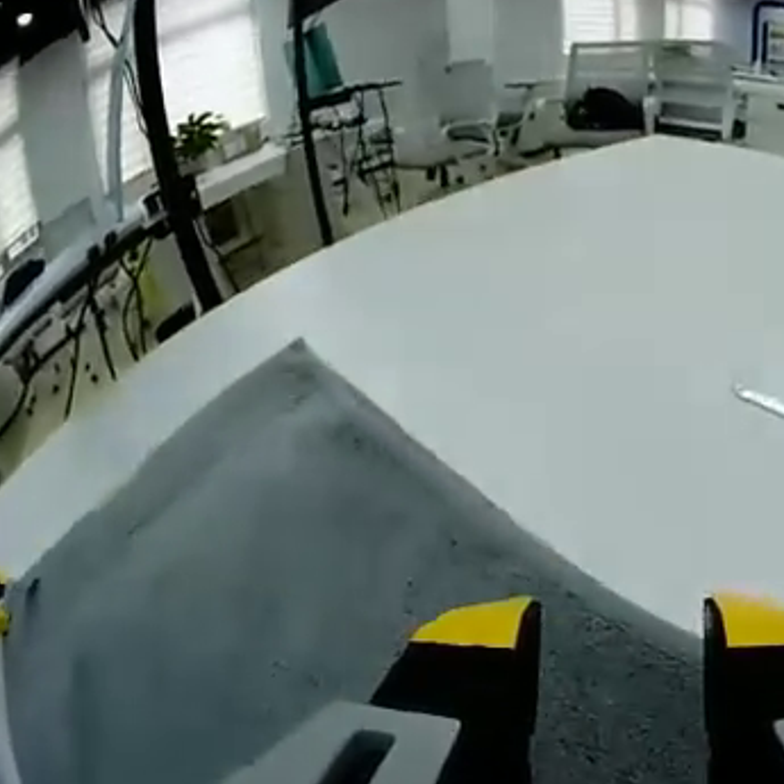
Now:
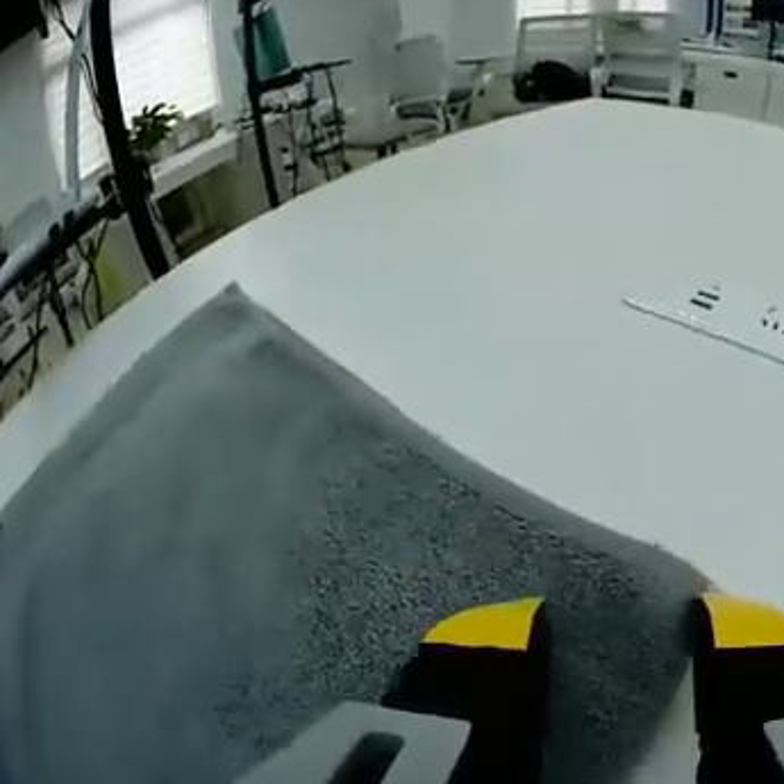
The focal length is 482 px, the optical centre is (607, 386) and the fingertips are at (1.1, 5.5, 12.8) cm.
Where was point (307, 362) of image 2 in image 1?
[376, 429]
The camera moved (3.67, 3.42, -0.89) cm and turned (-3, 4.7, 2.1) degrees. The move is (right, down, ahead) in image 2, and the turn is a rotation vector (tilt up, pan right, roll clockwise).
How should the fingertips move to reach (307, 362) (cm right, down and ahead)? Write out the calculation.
Same point in image 1: (376, 429)
Lens distortion: too large to triangulate
Estimated depth ≈ 22.0 cm
Right of the camera ≈ -15.9 cm
Down from the camera ≈ -1.3 cm
Offset = (right, down, depth) - fingertips = (-15.9, -1.3, 22.0) - (1.1, 5.5, 12.8) = (-17.0, -6.8, 9.2) cm
Between the fingers? no
